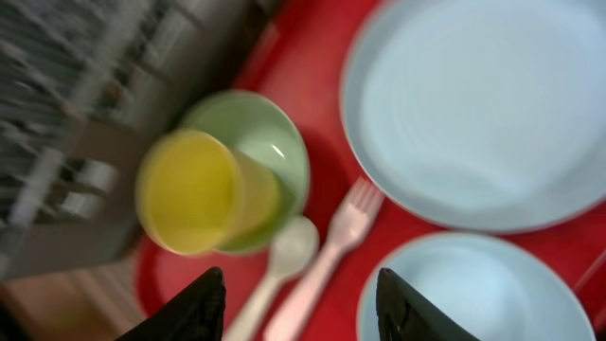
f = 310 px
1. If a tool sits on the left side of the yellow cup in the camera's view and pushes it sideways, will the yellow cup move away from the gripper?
no
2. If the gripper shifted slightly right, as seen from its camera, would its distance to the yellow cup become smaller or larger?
larger
